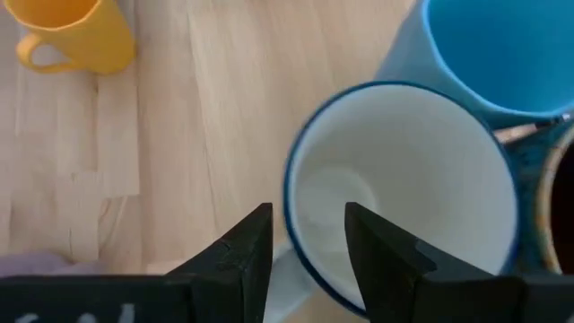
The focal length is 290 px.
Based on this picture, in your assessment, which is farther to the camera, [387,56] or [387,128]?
[387,56]

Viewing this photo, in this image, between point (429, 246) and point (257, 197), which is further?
point (257, 197)

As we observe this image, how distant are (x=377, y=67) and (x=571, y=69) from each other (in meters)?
0.116

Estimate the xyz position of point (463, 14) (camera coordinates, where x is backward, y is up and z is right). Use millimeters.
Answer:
(-165, 85, 102)

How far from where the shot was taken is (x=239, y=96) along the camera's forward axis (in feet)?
0.710

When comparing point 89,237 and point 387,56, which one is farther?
point 89,237

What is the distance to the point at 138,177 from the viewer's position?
339mm

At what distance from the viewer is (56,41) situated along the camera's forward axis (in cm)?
28.3

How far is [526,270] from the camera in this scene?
103mm

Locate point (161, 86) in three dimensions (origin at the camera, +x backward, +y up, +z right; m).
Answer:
(-0.365, 0.096, -0.155)

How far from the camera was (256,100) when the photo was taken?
0.711 feet

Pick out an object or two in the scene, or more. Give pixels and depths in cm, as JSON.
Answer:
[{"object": "white-and-blue mug", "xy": [404, 188], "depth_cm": 15.2}, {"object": "blue mug", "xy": [502, 49], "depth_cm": 17.1}]

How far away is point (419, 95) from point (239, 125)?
12.9cm

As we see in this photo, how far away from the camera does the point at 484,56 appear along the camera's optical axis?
177 mm

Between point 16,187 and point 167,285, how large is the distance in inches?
16.10

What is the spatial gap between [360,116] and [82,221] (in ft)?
1.100

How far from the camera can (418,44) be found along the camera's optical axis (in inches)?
5.35

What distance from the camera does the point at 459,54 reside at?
18.4cm
